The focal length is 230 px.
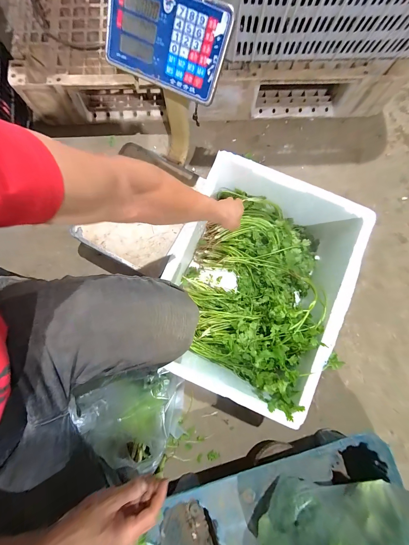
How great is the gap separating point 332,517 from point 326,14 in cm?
106.4

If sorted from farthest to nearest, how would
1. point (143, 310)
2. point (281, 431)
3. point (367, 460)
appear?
1. point (281, 431)
2. point (367, 460)
3. point (143, 310)

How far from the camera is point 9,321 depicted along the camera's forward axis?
0.353 metres

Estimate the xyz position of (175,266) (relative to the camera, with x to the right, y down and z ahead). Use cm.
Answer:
(-6.8, -1.5, 53.1)

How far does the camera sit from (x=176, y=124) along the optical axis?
2.036 ft

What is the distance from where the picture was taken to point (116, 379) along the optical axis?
518mm

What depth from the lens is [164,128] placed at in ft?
2.615

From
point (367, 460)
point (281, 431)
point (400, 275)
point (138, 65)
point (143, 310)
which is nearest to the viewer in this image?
point (143, 310)

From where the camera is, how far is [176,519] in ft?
1.889

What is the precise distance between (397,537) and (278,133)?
1.006 m

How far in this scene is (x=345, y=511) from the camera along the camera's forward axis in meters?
0.416

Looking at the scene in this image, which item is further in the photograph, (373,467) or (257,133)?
(257,133)

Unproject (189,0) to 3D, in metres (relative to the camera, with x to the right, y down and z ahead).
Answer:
(-0.027, -0.489, 0.409)

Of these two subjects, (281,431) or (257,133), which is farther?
(257,133)

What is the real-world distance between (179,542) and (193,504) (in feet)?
0.242

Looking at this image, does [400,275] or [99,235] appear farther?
[400,275]

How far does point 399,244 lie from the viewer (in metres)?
0.750

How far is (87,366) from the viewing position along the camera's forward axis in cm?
36.1

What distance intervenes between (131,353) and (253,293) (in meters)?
0.418

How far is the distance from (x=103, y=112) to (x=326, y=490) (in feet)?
3.940

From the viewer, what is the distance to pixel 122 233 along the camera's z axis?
64.4cm

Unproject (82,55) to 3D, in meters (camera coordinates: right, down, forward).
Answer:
(-0.357, -0.636, 0.667)

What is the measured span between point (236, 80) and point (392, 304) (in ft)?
2.731
